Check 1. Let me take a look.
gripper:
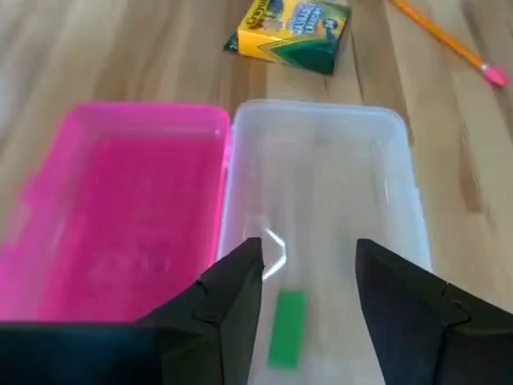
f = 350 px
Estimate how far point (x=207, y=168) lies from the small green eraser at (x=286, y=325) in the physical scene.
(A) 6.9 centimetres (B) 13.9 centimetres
(B)
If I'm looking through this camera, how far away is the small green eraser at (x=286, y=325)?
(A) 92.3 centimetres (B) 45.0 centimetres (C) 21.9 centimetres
(C)
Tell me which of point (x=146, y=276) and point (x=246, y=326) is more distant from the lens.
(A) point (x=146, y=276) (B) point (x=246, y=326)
(A)
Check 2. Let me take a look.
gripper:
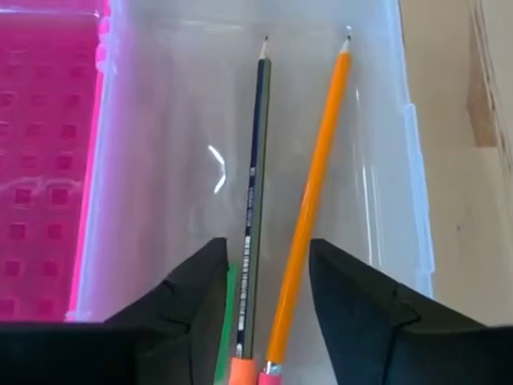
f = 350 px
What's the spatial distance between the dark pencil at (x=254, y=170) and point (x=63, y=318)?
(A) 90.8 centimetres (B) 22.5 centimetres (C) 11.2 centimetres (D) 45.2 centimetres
(C)
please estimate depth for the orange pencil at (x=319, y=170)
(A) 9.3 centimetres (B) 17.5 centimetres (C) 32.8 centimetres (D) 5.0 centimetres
(B)
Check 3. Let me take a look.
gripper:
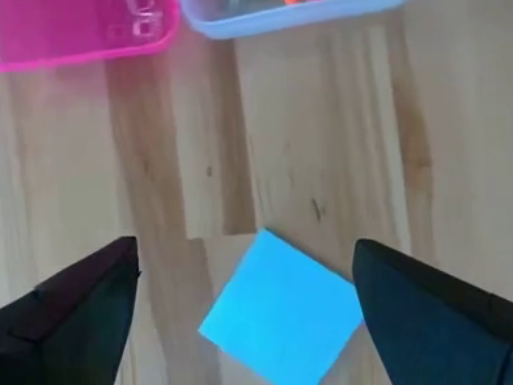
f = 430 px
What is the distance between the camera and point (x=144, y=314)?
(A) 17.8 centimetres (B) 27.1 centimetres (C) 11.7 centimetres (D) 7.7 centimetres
(B)
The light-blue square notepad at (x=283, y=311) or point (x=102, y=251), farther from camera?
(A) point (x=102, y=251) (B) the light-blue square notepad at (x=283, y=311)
(B)
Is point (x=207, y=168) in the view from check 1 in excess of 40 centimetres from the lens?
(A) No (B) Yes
(A)
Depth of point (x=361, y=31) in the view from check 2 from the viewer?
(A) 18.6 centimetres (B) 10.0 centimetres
(A)
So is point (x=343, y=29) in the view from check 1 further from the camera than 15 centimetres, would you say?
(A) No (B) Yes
(B)
